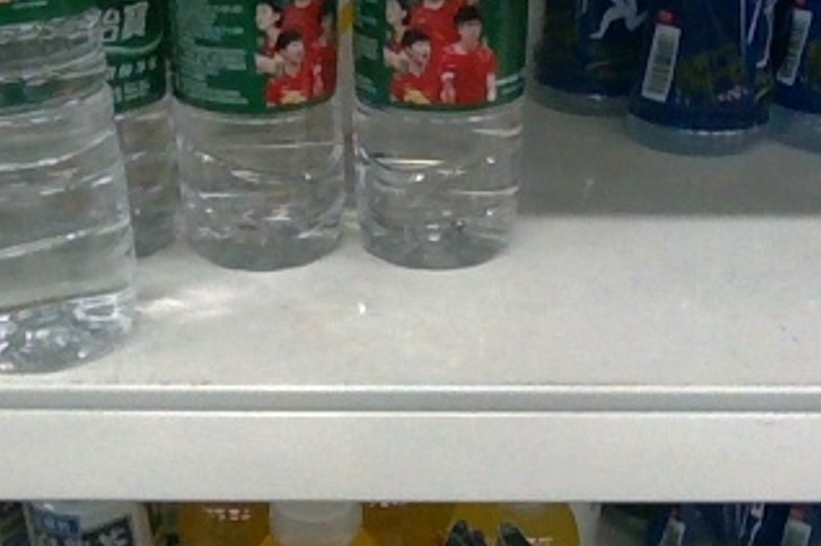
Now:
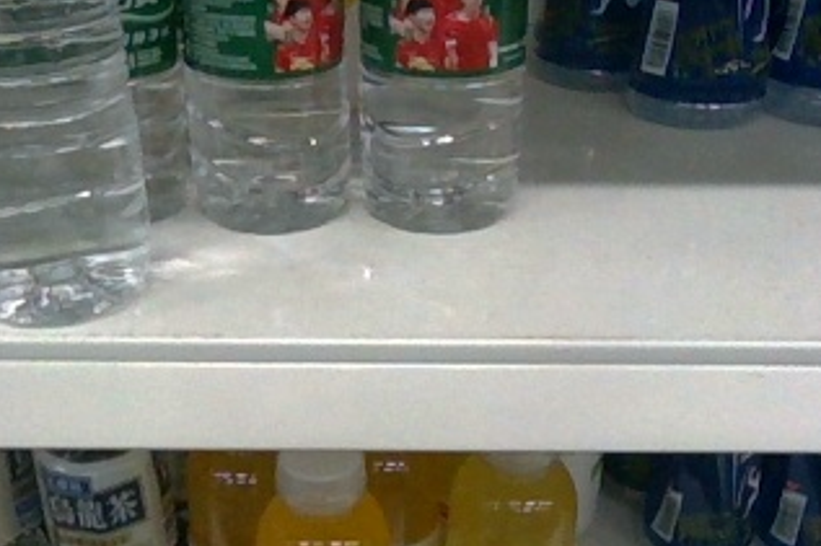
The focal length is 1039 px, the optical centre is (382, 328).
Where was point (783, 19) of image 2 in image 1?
[786, 44]
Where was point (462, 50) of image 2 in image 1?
[459, 83]
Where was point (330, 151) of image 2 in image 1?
[324, 183]
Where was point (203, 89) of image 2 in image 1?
[192, 122]
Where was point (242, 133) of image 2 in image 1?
[232, 166]
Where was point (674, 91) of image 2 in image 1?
[675, 117]
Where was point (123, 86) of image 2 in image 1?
[108, 122]
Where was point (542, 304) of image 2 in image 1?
[542, 345]
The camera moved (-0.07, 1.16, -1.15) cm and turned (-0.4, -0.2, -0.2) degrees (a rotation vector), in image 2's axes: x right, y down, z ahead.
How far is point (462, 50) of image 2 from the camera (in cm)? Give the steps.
Same point in image 1: (459, 83)
Lens distortion: small
With the camera's turn undone = (459, 83) rotated by (0.4, 0.2, 0.2) degrees = (464, 76)
Disparity in y = 76 − 50 = 26 px
Pixels from centre = 76 − 328 = -252 px
Depth = (focal length × move down − pixels from centre × move ahead) ÷ disparity = (1039 × 1.16 − (-252) × (-1.15)) ÷ 26 = (1205.24 − 289.8) ÷ 26 = 915.44 ÷ 26 = 35.2 cm
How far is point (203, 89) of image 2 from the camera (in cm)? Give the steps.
Same point in image 1: (192, 122)
Lens distortion: small
With the camera's turn undone = (192, 122) rotated by (0.4, 0.2, 0.2) degrees = (196, 114)
Disparity in y = 114 − 89 = 25 px
Pixels from centre = 114 − 328 = -214 px
Depth = (focal length × move down − pixels from centre × move ahead) ÷ disparity = (1039 × 1.16 − (-214) × (-1.15)) ÷ 25 = (1205.24 − 246.1) ÷ 25 = 959.14 ÷ 25 = 38.4 cm
